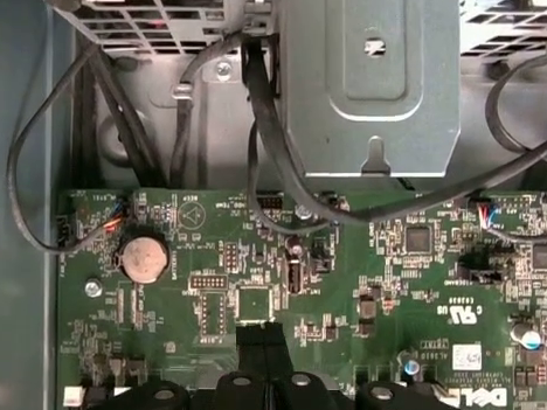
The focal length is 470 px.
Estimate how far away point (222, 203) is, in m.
0.21
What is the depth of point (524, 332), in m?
0.20
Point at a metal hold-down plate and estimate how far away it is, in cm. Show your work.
Pixel: (369, 64)
Opposite edges: (283, 27), (457, 27)
Size in the image = 457 - 283 = 174 px
Real size: about 4.9 cm
Depth = focal length * real size / size in the image = 470 * 4.9 / 174 = 13.2 cm
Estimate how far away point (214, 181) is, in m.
0.23
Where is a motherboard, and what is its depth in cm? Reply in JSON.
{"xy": [416, 298], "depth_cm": 20.8}
